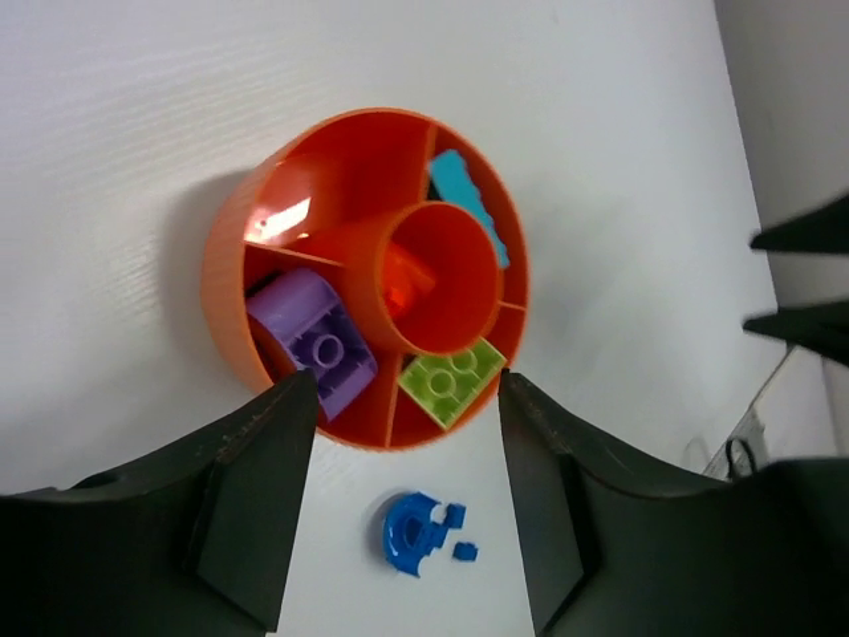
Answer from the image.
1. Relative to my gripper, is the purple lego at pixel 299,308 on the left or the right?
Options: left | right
left
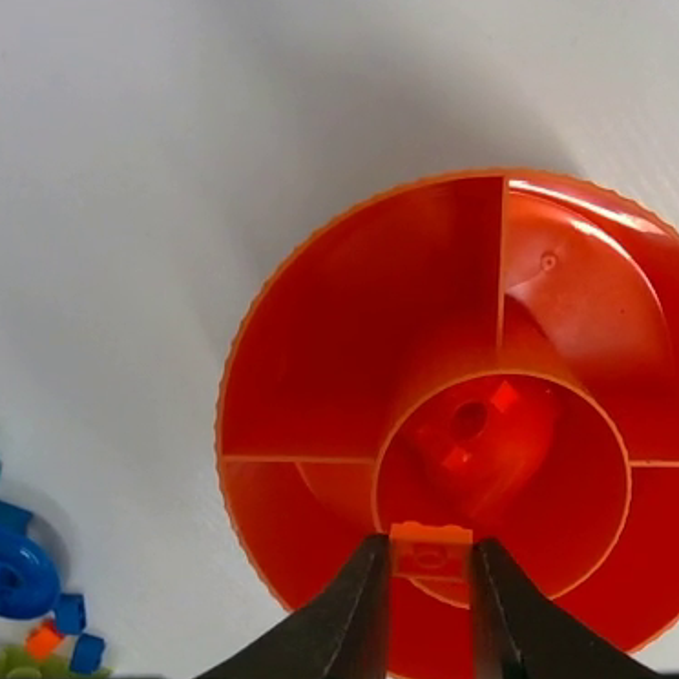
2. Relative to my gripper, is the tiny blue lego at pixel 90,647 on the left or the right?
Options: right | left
left
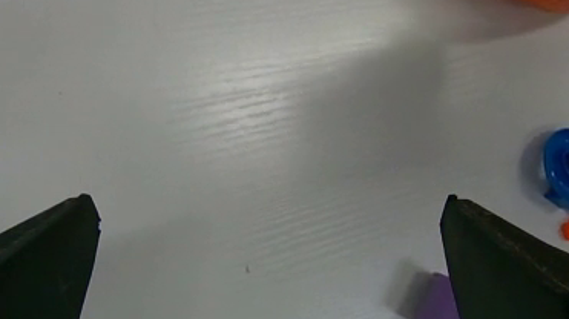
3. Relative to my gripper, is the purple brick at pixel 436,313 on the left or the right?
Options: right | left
right
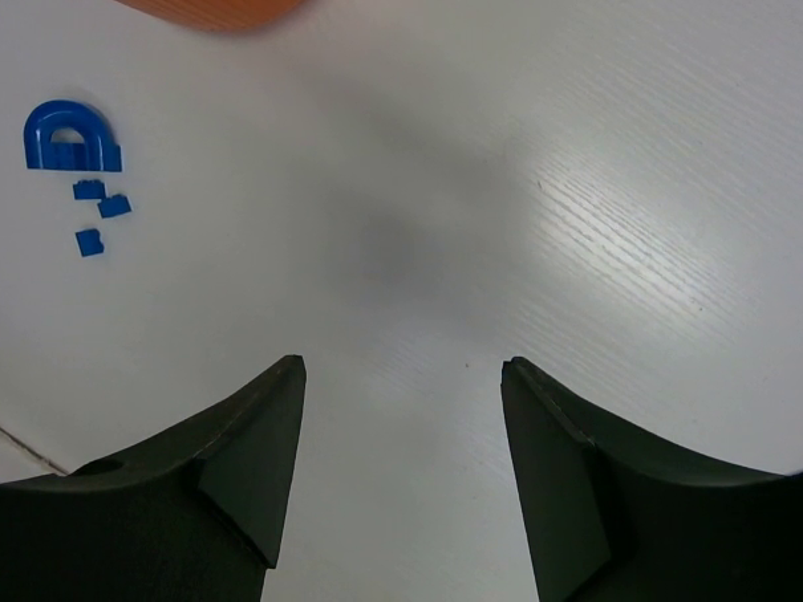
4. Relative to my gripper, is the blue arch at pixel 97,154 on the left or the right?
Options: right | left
left
